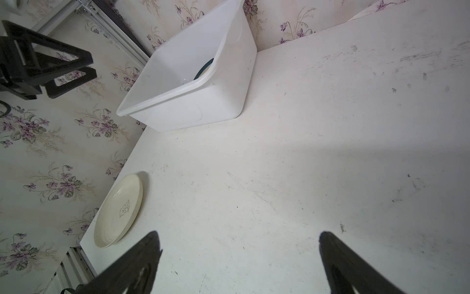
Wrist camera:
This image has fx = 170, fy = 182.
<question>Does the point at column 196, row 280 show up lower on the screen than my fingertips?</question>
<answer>Yes.</answer>
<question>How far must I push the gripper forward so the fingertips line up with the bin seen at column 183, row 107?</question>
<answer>The fingertips would draw level with the bin after a forward move of 13.7 in.</answer>
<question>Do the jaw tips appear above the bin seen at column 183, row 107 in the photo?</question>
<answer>No.</answer>
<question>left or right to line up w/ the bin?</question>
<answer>Relative to the end effector, the bin falls on the left.</answer>
